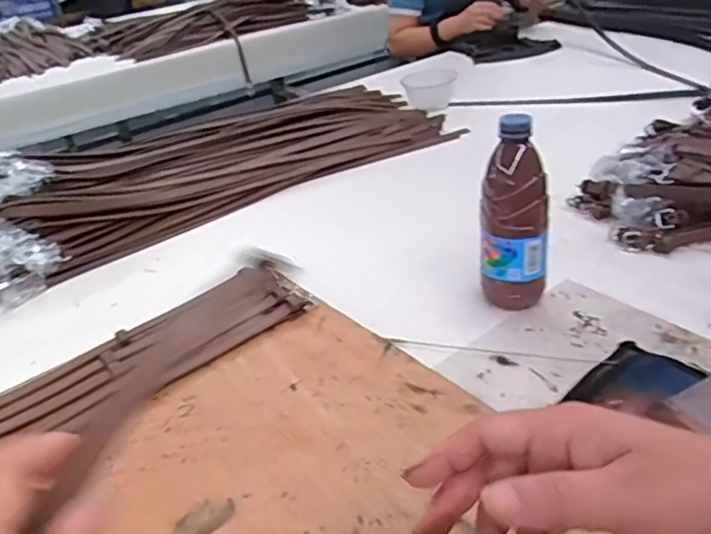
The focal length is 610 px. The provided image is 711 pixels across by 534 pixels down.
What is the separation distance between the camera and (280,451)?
46.9cm

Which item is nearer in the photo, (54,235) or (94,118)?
(54,235)

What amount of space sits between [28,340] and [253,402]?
1.154 ft

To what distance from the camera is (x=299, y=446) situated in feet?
1.548

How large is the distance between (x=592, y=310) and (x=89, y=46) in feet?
7.279

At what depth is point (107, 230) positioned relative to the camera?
2.890ft

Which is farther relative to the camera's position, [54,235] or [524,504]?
[54,235]

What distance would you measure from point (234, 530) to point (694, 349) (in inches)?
17.47

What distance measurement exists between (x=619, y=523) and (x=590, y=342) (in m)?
0.391

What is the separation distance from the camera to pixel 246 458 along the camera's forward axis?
1.534 feet

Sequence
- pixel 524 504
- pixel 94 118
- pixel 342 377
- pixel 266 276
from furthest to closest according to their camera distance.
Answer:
pixel 94 118
pixel 266 276
pixel 342 377
pixel 524 504

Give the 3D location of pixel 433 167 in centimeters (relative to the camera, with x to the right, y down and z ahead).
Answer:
(11.5, -14.6, 89.4)

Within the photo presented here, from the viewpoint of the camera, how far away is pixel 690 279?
0.684 meters

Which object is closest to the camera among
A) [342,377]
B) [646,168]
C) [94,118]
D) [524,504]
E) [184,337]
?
[524,504]

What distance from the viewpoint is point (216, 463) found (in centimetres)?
46.7

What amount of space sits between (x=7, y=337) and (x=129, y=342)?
0.747 ft

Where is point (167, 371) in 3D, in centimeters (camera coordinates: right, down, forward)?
(-17.2, 9.5, 56.0)

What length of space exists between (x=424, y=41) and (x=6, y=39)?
1760mm

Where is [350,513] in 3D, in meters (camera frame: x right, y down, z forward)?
(-0.003, 0.168, 0.415)

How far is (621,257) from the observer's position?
0.730 meters

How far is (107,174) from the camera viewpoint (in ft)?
3.154

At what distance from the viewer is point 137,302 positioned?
769mm

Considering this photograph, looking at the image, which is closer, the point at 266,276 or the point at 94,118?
the point at 266,276
